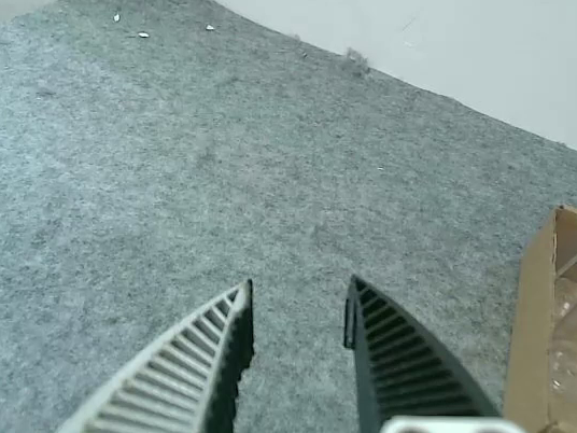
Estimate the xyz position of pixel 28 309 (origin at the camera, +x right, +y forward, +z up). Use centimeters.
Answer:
(-14.8, 28.3, -5.3)

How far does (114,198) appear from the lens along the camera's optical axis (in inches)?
13.76

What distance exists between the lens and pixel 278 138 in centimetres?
42.6

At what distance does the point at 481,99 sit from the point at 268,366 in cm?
41.5

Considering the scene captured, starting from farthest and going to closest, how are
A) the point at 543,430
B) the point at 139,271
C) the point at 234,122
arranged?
the point at 234,122, the point at 139,271, the point at 543,430

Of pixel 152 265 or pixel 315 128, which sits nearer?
pixel 152 265

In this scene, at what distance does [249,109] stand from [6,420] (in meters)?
0.303

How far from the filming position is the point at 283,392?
27.7 cm

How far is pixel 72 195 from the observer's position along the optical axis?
1.136 ft

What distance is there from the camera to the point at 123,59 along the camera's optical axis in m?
0.467

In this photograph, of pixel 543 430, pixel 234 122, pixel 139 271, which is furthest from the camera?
pixel 234 122

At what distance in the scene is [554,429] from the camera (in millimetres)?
221

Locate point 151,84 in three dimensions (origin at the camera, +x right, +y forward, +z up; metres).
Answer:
(-0.125, 0.448, 0.120)

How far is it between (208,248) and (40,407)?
0.135 m

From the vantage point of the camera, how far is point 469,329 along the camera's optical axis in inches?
12.89

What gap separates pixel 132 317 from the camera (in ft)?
0.958

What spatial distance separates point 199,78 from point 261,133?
0.311 feet

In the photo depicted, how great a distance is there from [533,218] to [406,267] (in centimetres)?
14.2

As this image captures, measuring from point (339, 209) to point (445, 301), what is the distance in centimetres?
10.4

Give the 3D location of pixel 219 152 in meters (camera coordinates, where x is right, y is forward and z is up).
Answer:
(-0.057, 0.400, 0.053)

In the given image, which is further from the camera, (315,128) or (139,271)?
(315,128)

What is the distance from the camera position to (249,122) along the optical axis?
43.5 centimetres
